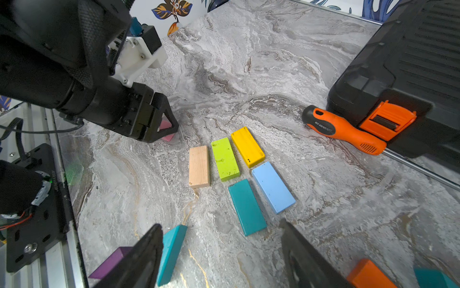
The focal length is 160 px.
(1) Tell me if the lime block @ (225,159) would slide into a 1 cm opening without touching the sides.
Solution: no
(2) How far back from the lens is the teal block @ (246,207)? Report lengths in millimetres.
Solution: 206 mm
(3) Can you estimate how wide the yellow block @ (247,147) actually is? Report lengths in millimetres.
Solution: 31 mm
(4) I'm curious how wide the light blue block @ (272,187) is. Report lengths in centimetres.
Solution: 2.9 cm
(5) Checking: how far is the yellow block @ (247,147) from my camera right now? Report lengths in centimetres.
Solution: 25.0 cm
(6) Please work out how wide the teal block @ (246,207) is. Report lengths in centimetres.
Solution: 2.9 cm
